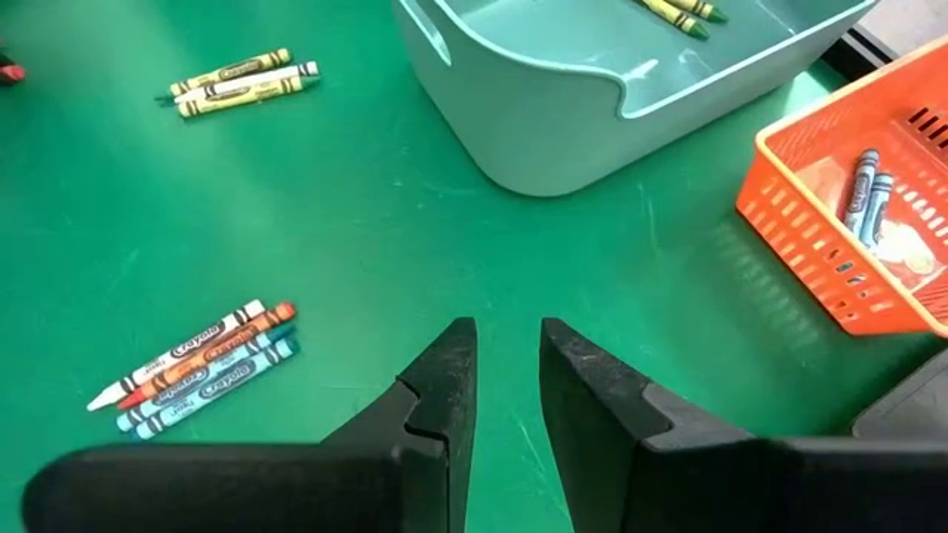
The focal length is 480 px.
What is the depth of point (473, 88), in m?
0.203
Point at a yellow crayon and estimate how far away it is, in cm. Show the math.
Location: (274, 88)
Endpoints: (180, 111), (311, 79)
Size in pixels = √((311 - 180)² + (111 - 79)²) = 135 px
Real size ≈ 8.4 cm
Depth = focal length · real size / size in pixels = 480 · 8.4 / 135 = 29.9 cm
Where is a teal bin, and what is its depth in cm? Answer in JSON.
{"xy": [568, 82], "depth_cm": 16.8}
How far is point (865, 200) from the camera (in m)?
0.263
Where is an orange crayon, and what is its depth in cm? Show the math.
Location: (274, 317)
Endpoints: (118, 405), (292, 306)
Size in pixels = √((292 - 118)² + (405 - 306)²) = 200 px
Real size ≈ 9.3 cm
Depth = focal length · real size / size in pixels = 480 · 9.3 / 200 = 22.3 cm
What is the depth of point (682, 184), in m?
0.280
